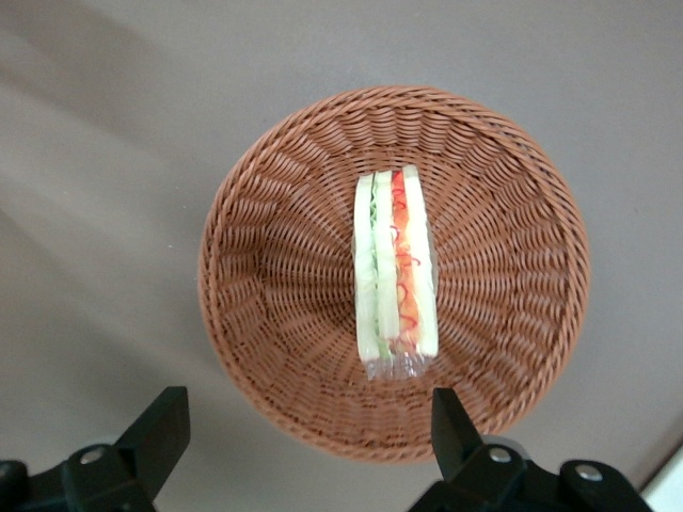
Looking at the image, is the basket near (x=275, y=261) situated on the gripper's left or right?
I'd say left.

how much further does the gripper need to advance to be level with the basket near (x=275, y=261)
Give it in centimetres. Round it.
Close to 20cm.

